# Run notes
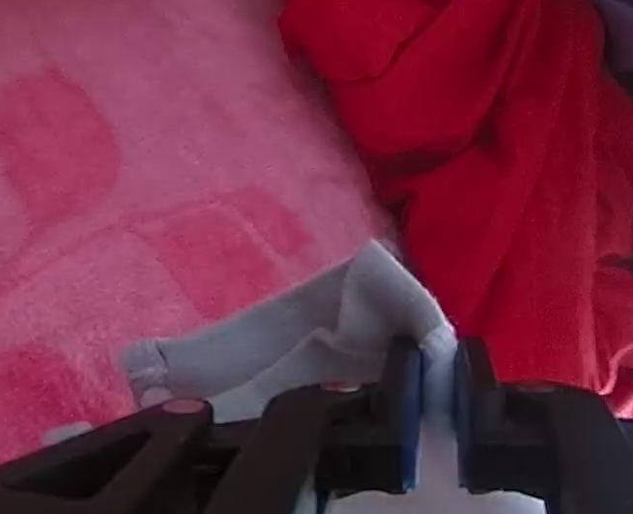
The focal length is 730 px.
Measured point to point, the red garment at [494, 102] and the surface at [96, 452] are 11.8 inches apart.
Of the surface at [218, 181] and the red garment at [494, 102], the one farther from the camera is the red garment at [494, 102].
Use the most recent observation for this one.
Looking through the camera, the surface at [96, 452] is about 3.5 inches away.
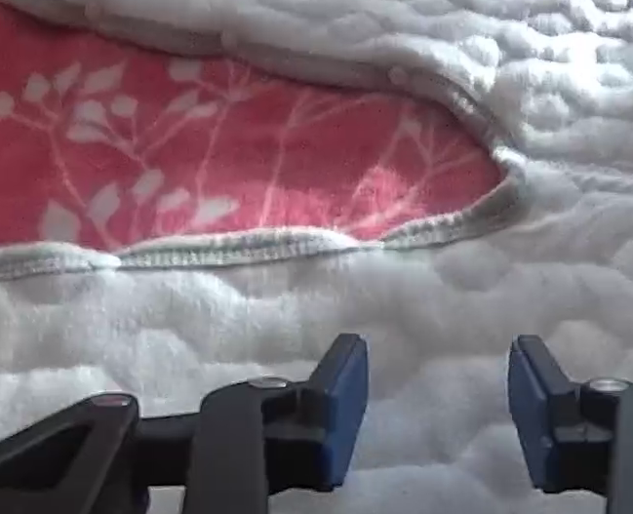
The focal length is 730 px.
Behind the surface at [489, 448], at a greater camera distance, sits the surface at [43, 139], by 3.7 inches.
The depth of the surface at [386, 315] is 7.3 inches.
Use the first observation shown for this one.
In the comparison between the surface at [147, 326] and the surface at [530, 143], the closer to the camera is the surface at [147, 326].
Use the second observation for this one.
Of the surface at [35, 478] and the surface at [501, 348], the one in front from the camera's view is the surface at [35, 478].
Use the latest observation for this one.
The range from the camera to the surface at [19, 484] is 3.4 inches.
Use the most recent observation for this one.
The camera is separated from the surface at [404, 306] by 7.4 inches.
